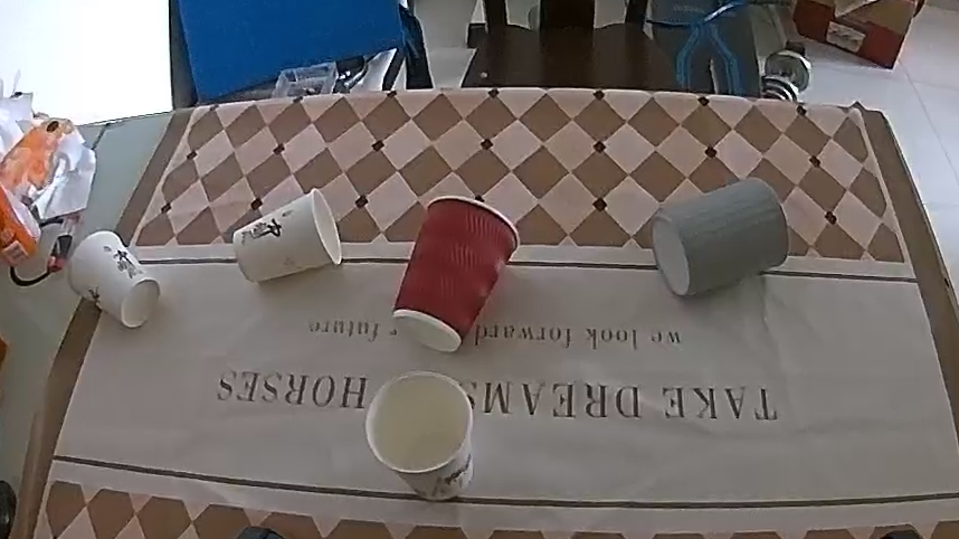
> Measuring each object's horizontal distance from the right edge of the image, which is farther, the grey cup at (720,236) or the white printed cup at (287,236)? Answer in JSON.
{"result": "the white printed cup"}
> If the grey cup at (720,236) tows the red ribbed cup at (455,270) behind it, which way is the pair heading in the image, right or left? Answer in JSON.
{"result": "right"}
> Between the white printed cup at (287,236) and the red ribbed cup at (455,270), which has the larger pixel column number, counting from the image's left edge: the red ribbed cup at (455,270) or the white printed cup at (287,236)? Answer in JSON.
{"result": "the red ribbed cup"}
